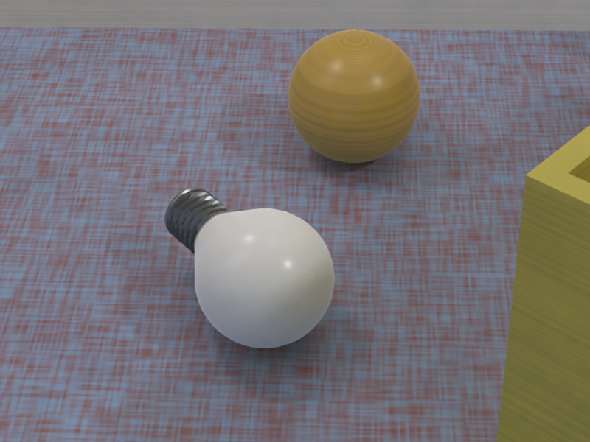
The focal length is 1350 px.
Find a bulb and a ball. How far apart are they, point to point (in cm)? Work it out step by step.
Bulb: pixel (254, 269), depth ≈ 54.5 cm
Ball: pixel (354, 96), depth ≈ 64.5 cm
Gap in the image plane ≈ 9.1 cm
Depth gap = 64.5 − 54.5 = 10.0 cm
Straight-line distance = √(gap in the image plane² + depth gap²) = √(9.1² + 10.0²) = 13.5 cm
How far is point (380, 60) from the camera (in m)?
0.651
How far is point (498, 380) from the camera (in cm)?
56.5
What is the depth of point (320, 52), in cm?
65.8
